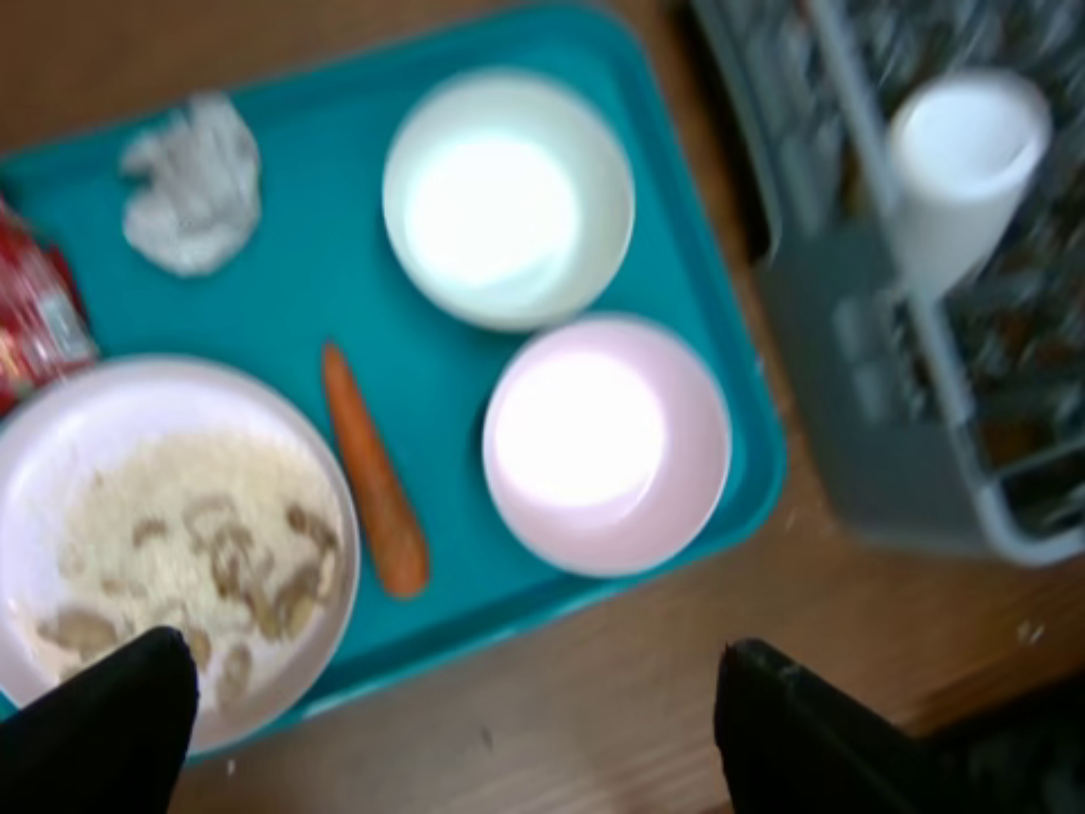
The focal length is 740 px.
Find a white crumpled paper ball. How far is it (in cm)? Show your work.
Position in the image: (191, 186)
Edges: (188, 101), (195, 275)
Size in the image = √((195 - 188)² + (275 - 101)²) = 174 px
Actual size ≈ 7.8 cm
Distance = focal length × actual size / size in the image = 740 × 7.8 / 174 = 33.2 cm
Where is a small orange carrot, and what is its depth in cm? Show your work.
Position in the image: (374, 471)
Edges: (329, 340), (414, 595)
Size in the image = √((414 - 329)² + (595 - 340)²) = 269 px
Actual size ≈ 13.1 cm
Distance = focal length × actual size / size in the image = 740 × 13.1 / 269 = 36.0 cm
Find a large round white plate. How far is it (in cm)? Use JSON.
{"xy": [16, 462], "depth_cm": 34.1}
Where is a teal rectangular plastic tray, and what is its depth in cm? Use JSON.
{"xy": [310, 258], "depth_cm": 37.8}
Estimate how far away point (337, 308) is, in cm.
37.8
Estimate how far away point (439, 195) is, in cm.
36.5
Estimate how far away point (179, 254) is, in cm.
34.9
